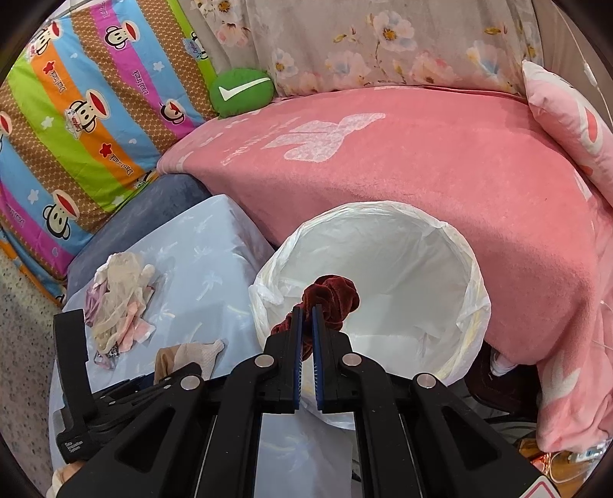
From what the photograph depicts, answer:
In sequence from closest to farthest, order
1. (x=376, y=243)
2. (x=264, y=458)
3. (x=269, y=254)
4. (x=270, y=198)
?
(x=264, y=458) → (x=376, y=243) → (x=270, y=198) → (x=269, y=254)

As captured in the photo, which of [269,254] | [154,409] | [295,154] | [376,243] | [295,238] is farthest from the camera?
[269,254]

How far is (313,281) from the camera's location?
0.351m

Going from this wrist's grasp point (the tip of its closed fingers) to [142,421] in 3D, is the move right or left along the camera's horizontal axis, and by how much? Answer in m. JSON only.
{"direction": "left", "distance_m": 0.049}

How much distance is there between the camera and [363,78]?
737mm

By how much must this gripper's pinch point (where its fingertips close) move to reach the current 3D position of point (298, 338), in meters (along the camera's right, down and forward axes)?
(-0.005, -0.004, -0.037)

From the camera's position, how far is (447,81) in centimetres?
53.8

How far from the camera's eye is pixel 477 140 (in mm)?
309

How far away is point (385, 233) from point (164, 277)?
368 mm

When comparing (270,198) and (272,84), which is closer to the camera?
(270,198)

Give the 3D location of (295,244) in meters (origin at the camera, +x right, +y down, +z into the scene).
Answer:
(-0.016, -0.016, 0.300)

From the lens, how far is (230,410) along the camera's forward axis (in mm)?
54

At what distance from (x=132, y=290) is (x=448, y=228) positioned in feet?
1.435

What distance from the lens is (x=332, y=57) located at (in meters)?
0.711

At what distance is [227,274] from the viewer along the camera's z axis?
12.58 inches

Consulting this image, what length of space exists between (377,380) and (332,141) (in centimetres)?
45.6

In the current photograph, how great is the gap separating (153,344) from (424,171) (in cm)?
45.2

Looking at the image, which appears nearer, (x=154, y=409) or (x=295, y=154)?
(x=154, y=409)

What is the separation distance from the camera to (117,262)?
296 mm

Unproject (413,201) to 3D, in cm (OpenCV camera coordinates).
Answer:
(13.2, -7.0, 27.1)

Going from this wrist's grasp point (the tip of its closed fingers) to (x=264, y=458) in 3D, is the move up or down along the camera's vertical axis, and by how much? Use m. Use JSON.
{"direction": "down", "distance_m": 0.137}

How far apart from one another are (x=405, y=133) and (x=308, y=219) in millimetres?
255

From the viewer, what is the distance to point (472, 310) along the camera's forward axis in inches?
6.86

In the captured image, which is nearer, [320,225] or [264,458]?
[264,458]

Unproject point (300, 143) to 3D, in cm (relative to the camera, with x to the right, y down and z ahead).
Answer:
(-1.6, -24.1, 46.0)

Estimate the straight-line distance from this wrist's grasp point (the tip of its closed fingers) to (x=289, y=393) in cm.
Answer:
6.4

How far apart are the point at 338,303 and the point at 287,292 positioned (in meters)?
0.168
